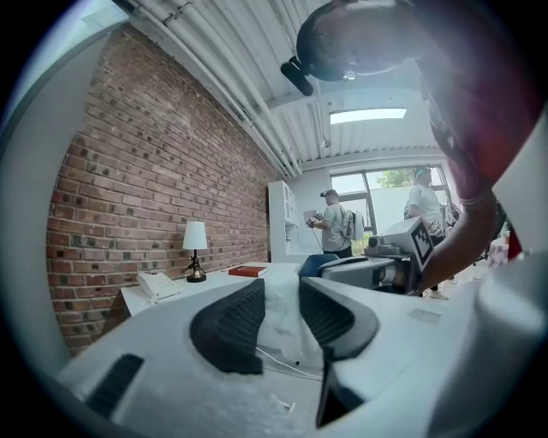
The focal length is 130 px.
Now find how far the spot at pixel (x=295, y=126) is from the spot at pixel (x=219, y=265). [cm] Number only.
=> 247.4
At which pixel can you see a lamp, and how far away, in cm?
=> (x=195, y=247), 70.8 centimetres
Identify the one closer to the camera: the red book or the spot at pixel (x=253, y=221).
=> red book
